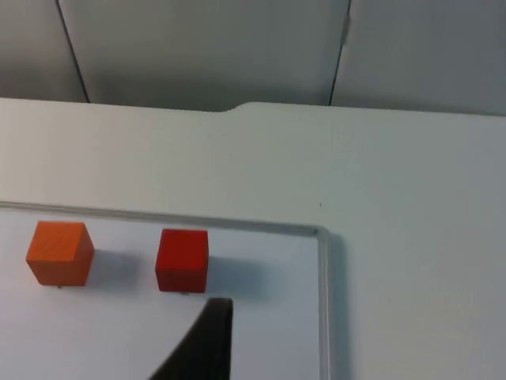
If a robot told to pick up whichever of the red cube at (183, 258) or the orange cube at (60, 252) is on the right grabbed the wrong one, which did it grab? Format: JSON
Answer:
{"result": "the orange cube"}
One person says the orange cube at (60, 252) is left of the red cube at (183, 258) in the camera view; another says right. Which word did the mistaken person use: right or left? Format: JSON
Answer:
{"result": "right"}
